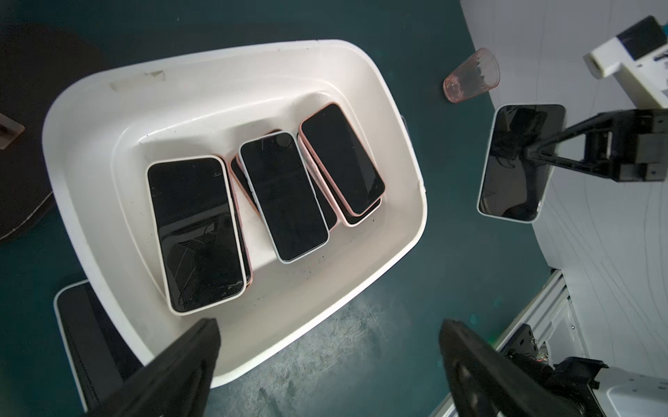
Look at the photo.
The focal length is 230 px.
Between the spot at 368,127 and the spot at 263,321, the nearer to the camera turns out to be the spot at 263,321.
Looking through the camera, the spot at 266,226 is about 0.280 metres away.
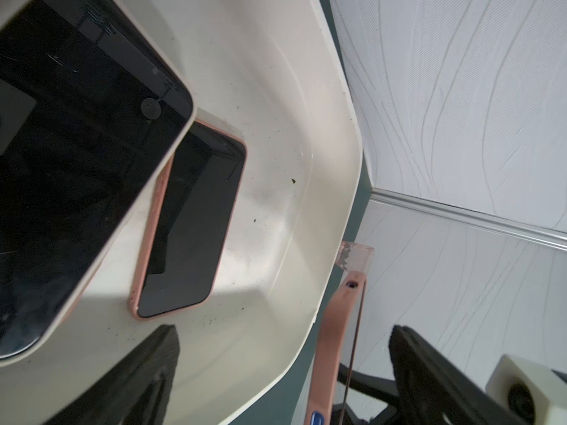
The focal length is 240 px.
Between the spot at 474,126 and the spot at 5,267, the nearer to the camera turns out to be the spot at 5,267.
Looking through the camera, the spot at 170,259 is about 0.192 metres away.
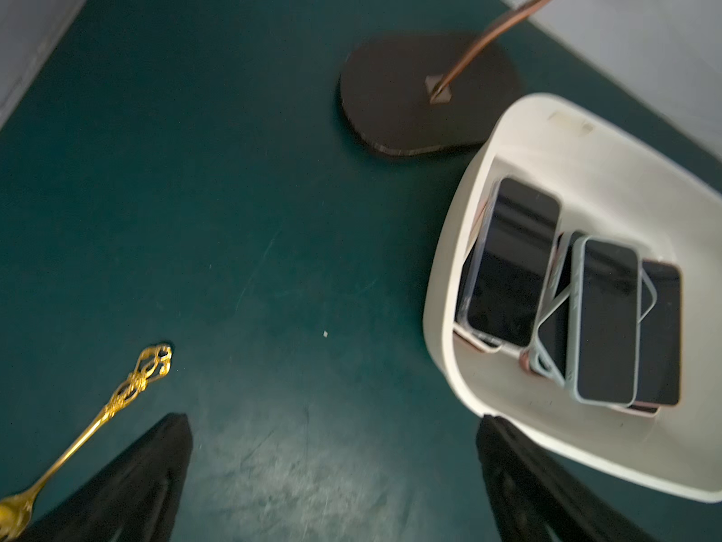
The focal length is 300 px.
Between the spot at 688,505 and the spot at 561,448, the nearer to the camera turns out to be the spot at 561,448.
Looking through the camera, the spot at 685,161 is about 0.467 metres away.
